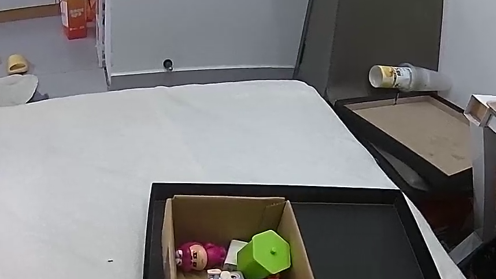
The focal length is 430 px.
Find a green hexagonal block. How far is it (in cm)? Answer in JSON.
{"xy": [265, 255], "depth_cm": 52.3}
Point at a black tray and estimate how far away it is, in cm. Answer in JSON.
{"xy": [367, 253], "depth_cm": 65.3}
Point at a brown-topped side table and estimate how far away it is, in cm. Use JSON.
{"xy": [418, 125], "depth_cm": 106.4}
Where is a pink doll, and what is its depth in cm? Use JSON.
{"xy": [196, 255], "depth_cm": 55.1}
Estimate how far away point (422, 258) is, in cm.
64.2
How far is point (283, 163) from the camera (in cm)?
80.7
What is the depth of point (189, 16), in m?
1.813
